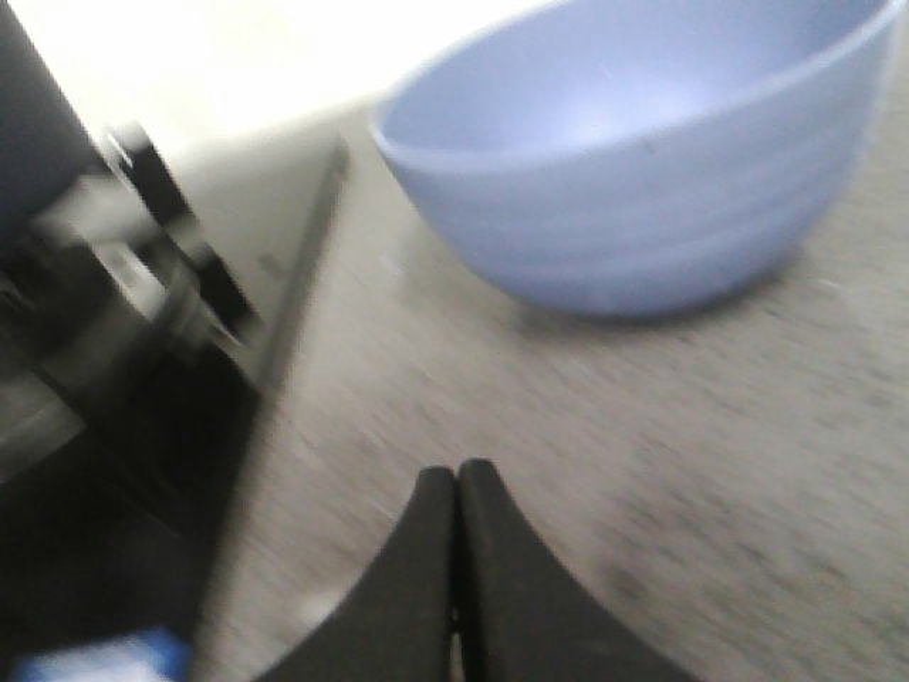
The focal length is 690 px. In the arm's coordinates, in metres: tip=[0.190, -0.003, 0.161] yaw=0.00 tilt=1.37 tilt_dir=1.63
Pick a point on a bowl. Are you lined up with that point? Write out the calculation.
Bowl: at (617, 157)
Going straight down, the gripper lands at: (533, 667)
Error right in the image ~ 0.044 m
Error up in the image ~ 0.062 m
Image right, in the arm's axes = (cos(yaw), sin(yaw)) = (cos(0.00), sin(0.00)) = (1.000, 0.000)
Image up, in the arm's axes = (-sin(yaw), cos(yaw)) = (0.000, 1.000)
Move = error right * image right + error up * image up = 0.044 * (1.000, 0.000) + 0.062 * (0.000, 1.000) = (0.044, 0.062) m
Target = tip + move = (0.190, -0.003) + (0.044, 0.062) = (0.234, 0.059) m
Distance to move = sqrt(0.044**2 + 0.062**2) = 0.076 m
Lined up (within 0.02 m)? 0.076 >= 0.02, so no
